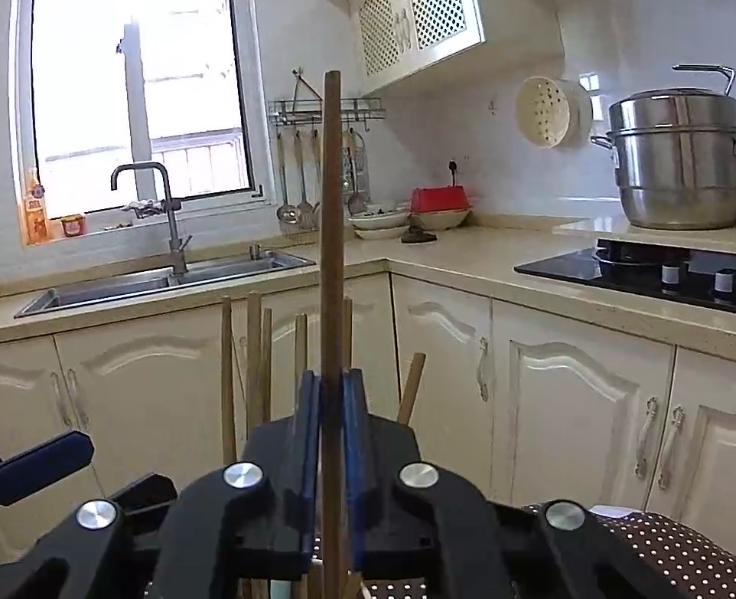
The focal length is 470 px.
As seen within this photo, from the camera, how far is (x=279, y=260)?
142.2 cm

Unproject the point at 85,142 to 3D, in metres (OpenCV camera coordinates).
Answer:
(-1.023, -0.562, 1.420)

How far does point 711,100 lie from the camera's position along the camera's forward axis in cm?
59.1

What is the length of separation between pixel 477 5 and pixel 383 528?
132.7cm

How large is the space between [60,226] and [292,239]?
866 mm

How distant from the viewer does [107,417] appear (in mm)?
977

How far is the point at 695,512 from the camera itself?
0.556m

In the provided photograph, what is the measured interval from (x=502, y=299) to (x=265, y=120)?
116.9cm

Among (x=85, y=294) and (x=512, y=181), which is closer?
(x=85, y=294)

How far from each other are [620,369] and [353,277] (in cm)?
75.6

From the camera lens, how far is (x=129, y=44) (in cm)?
139.2

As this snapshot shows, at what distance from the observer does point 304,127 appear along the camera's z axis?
66.94 inches

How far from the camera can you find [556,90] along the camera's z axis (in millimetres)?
1292

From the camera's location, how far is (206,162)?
1.663m

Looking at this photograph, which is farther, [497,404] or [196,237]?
[196,237]

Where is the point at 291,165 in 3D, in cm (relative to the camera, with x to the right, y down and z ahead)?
(-28.5, -50.8, 171.9)

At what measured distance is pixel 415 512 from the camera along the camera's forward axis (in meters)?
0.079

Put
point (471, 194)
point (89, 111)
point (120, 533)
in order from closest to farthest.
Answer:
point (120, 533)
point (89, 111)
point (471, 194)

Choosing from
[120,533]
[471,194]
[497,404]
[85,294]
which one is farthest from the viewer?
[471,194]

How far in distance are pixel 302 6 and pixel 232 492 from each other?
6.297ft

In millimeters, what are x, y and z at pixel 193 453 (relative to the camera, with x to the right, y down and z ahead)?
(-439, 399, 1103)

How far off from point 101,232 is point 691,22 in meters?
1.909

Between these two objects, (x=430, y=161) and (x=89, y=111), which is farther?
(x=430, y=161)
